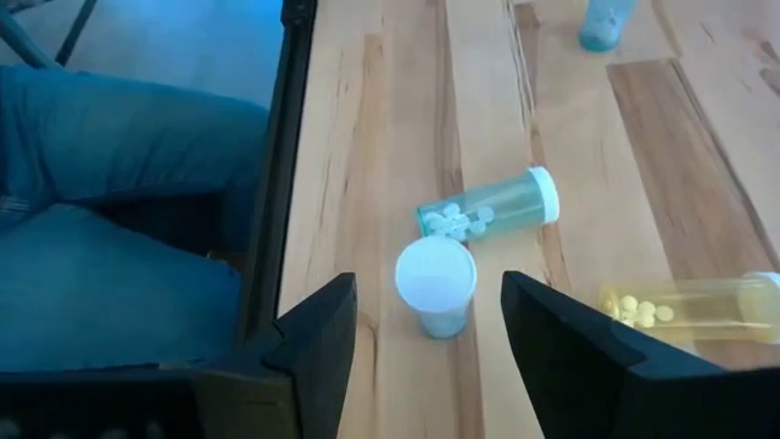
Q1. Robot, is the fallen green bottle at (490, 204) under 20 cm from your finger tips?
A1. Yep

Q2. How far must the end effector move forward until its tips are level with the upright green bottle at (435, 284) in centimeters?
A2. Still 1.6 cm.

